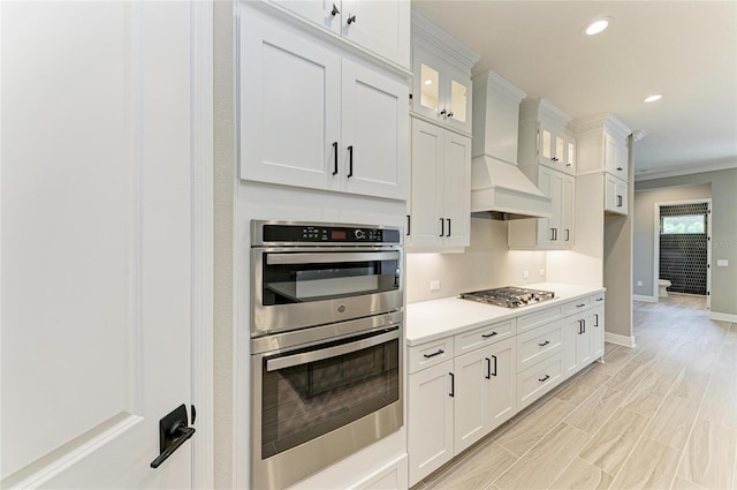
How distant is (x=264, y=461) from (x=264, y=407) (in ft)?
0.67

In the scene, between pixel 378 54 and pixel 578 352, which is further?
pixel 578 352

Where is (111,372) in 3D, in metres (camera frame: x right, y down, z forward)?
(-0.49, 0.24, 0.58)

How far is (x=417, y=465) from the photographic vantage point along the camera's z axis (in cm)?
175

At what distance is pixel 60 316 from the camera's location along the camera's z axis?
482 millimetres

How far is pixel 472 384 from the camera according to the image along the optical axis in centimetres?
206

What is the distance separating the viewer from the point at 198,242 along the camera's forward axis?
87 centimetres

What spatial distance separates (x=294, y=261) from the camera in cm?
121

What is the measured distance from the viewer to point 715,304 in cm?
580

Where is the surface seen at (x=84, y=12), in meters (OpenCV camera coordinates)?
(-0.48, -0.39, 0.52)

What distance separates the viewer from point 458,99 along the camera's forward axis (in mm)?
2428

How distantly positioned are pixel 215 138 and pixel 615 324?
18.0ft

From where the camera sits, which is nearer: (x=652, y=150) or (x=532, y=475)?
(x=532, y=475)

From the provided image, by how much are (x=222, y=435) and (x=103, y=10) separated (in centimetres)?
119

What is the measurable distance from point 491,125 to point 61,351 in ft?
9.89

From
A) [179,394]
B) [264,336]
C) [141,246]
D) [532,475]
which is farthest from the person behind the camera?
[532,475]

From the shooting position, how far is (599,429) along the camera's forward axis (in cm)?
244

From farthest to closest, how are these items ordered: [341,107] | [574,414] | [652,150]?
[652,150] > [574,414] > [341,107]

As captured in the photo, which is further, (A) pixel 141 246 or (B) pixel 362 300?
(B) pixel 362 300

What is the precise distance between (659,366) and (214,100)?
515 centimetres

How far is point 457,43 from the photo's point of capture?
7.53ft

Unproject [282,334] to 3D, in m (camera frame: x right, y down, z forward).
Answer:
(-0.33, 0.35, 1.20)

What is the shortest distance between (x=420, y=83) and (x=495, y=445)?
2.63m
